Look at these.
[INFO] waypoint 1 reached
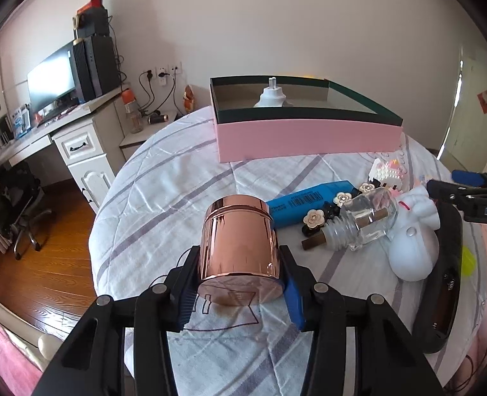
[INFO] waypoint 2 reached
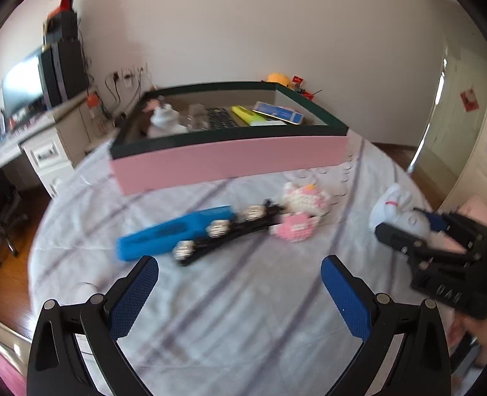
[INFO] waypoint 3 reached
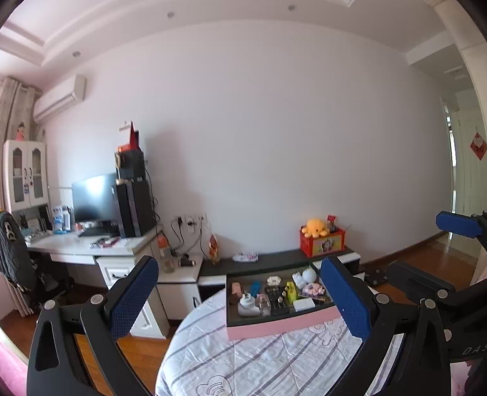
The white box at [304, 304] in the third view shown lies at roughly 0.429 metres from the camera.
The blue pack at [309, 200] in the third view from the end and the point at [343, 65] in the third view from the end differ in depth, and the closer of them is the blue pack at [309, 200] in the third view from the end.
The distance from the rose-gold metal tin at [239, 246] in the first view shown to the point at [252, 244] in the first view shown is 0.006 metres.
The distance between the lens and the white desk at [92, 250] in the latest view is 0.919 metres.
